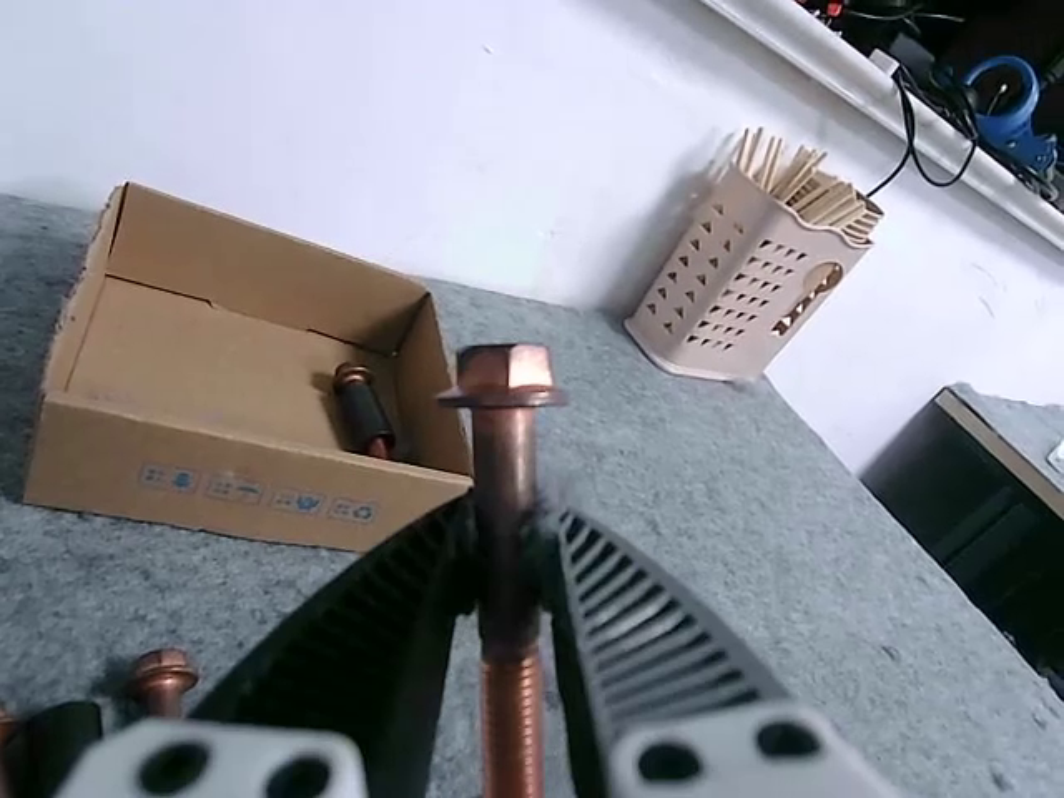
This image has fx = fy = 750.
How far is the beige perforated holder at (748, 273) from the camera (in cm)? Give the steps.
True size ≈ 15.4 cm
Opposite edges: (689, 375), (793, 213)
Size in pixels = √((793 - 689)² + (375 - 213)²) = 193 px
Depth = focal length · true size / size in pixels = 750 · 15.4 / 193 = 59.8 cm
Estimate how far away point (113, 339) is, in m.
0.33
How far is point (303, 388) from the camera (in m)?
0.37
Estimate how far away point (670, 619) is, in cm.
9.2
